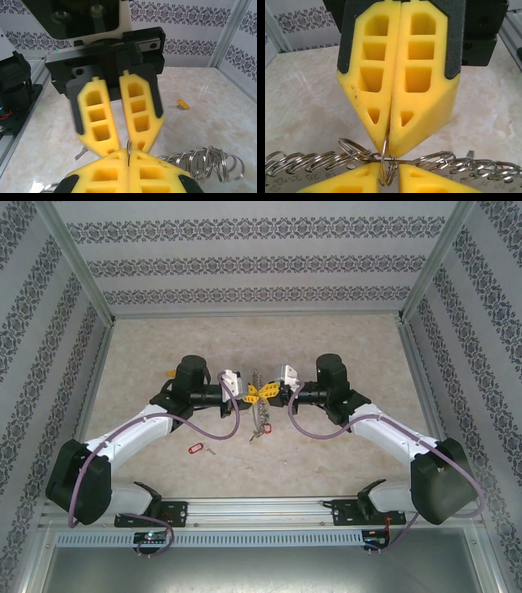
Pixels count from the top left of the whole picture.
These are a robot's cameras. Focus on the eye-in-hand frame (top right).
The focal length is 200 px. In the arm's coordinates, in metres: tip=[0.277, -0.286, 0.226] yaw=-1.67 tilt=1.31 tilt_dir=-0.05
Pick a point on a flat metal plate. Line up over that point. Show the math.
Flat metal plate: pixel (304, 181)
Spot straight below the gripper: (390, 173)
Error right in the picture: about -0.056 m
Error up in the picture: about 0.011 m (measured parallel to the ground, though from here the point appears below the landing spot)
Picture right, in the arm's axes = (cos(yaw), sin(yaw)) = (cos(-1.67), sin(-1.67)) = (-0.099, -0.995)
Picture up, in the arm's axes = (-sin(yaw), cos(yaw)) = (0.995, -0.099)
Move = error right * picture right + error up * picture up = -0.056 * (-0.099, -0.995) + 0.011 * (0.995, -0.099) = (0.016, 0.055) m
New position = tip + move = (0.277, -0.286) + (0.016, 0.055) = (0.293, -0.231) m
Distance to move = sqrt(0.016^2 + 0.055^2) = 0.057 m
Lined up to begin with (within 0.02 m)? 0.057 >= 0.02, so no
